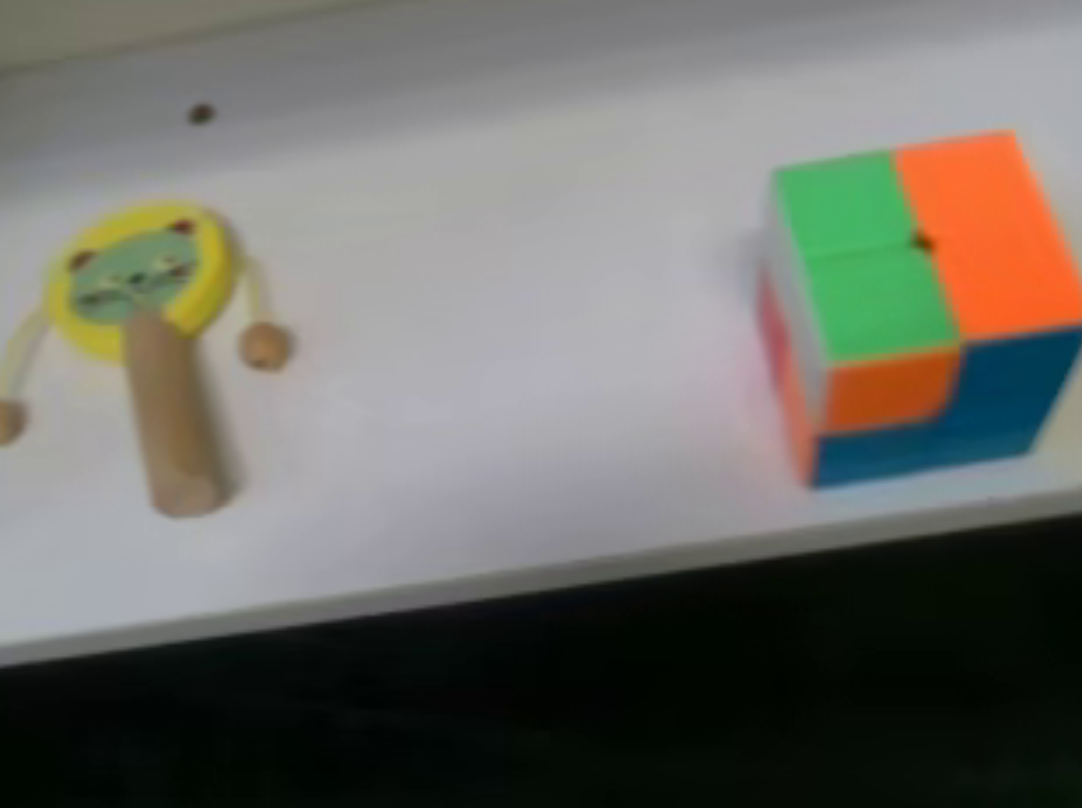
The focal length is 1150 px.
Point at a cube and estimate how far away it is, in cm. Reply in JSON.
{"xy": [926, 309], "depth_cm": 21.8}
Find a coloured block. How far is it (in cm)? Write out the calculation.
Position in the image: (842, 204)
Edges: (783, 219), (900, 195)
Apparent size = √((900 − 783)² + (219 − 195)²) = 119 px
Real size ≈ 2.4 cm
Depth = focal length × real size / apparent size = 1150 × 2.4 / 119 = 23.2 cm
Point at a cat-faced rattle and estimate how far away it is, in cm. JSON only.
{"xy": [141, 278], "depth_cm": 30.6}
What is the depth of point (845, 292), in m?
0.222
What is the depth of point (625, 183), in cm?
31.2
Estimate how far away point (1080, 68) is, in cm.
31.2
